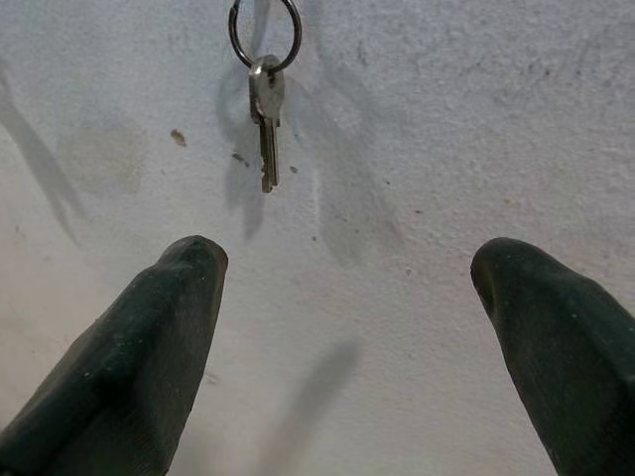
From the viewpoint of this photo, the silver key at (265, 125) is 14.1 cm away.
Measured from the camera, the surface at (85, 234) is 26.1 cm away.
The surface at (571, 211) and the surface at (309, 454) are 23.3 cm apart.
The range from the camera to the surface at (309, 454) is 27.0 cm.
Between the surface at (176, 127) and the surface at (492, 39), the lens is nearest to the surface at (492, 39).
